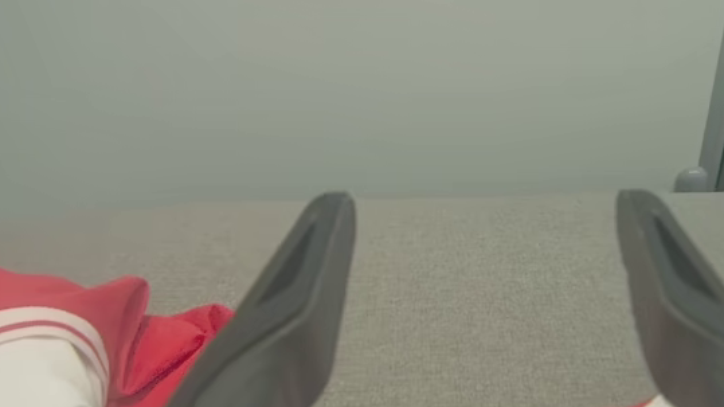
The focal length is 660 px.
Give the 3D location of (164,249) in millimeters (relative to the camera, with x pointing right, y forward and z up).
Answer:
(-120, 449, -28)

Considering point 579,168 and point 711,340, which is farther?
point 579,168

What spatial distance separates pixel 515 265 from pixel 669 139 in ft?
1.440

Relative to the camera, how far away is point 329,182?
2.527 ft

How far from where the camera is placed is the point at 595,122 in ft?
2.353

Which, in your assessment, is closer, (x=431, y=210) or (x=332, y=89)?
(x=431, y=210)

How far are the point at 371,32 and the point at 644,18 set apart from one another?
29.0 centimetres

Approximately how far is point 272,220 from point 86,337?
20.2 centimetres

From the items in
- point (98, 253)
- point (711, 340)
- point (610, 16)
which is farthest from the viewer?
point (610, 16)

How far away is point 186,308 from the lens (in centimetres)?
38.4

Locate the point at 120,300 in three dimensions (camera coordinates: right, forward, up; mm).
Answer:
(-104, 321, -42)

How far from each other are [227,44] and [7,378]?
1.655ft

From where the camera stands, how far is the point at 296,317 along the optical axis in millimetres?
85

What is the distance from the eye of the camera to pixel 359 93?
72.2 centimetres

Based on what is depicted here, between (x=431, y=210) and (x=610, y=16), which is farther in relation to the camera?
(x=610, y=16)

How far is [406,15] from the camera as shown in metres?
0.677

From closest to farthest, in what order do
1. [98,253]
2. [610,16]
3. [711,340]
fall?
[711,340], [98,253], [610,16]

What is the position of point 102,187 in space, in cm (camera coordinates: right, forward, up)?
(-27.9, 79.5, 1.9)

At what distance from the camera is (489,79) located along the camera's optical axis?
0.703 m

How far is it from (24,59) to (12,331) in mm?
542

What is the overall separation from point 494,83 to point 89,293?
503 millimetres

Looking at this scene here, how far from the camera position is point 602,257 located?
391 millimetres

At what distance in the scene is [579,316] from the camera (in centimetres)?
34.2
